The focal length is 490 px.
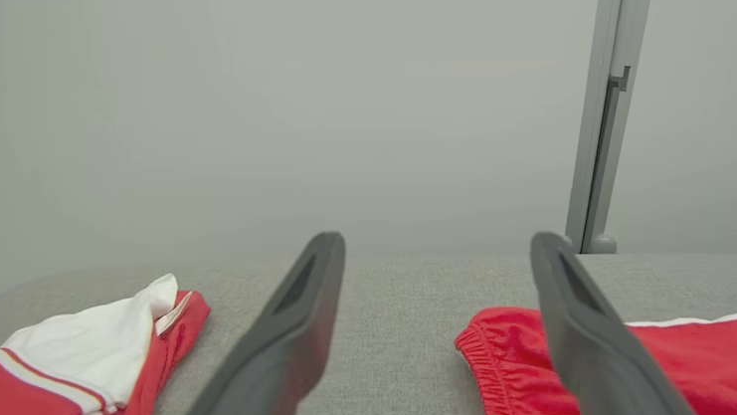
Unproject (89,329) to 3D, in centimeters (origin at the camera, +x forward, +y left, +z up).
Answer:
(35.6, 18.5, -8.3)

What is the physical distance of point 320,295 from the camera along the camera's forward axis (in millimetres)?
88

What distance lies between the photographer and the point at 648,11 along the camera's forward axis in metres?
0.582

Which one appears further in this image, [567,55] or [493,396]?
[567,55]

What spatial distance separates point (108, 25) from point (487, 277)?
0.573m

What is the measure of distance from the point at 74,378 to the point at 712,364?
0.368 metres

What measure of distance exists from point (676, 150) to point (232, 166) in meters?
0.641

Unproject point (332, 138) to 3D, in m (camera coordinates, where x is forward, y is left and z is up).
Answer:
(0.696, 0.047, 0.094)

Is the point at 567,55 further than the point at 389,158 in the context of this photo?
No

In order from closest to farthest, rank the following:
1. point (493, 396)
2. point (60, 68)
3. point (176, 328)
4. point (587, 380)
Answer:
point (587, 380) → point (493, 396) → point (176, 328) → point (60, 68)

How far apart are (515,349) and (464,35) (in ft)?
1.518

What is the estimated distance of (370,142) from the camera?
692 millimetres

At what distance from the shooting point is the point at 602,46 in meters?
0.608

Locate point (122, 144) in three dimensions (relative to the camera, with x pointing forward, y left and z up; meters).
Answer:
(0.730, 0.333, 0.085)

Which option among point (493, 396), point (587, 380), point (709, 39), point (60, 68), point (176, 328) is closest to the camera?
point (587, 380)

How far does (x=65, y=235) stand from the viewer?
79.9 centimetres

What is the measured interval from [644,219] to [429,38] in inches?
16.84

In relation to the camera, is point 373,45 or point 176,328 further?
point 373,45

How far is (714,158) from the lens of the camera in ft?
2.120

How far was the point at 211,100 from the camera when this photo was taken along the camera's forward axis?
691 millimetres

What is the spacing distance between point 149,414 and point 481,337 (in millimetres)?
186

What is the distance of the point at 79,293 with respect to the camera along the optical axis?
1.478 feet

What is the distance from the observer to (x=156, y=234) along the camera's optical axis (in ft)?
2.571
